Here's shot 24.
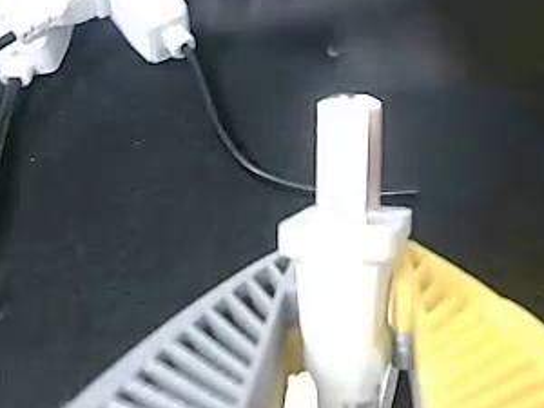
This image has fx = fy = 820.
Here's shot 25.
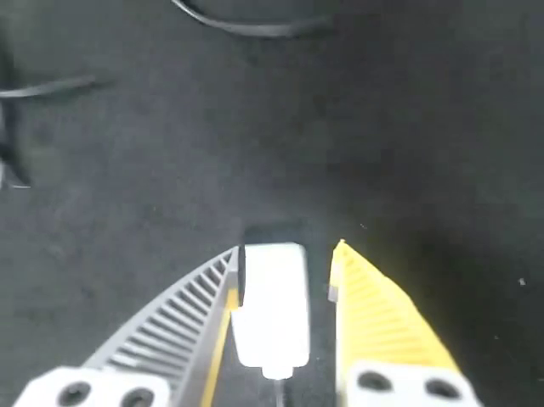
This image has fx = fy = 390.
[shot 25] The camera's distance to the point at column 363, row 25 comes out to 16.8 centimeters.
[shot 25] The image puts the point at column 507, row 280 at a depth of 16.6 centimeters.
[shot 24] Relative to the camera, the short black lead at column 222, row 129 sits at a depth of 31.8 centimeters.
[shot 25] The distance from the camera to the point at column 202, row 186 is 17.9 centimeters.
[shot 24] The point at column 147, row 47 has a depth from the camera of 33.8 centimeters.
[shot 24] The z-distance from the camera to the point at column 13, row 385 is 27.7 centimeters.
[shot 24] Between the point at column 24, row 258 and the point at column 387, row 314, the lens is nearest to the point at column 387, row 314.
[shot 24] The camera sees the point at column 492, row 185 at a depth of 28.5 centimeters.
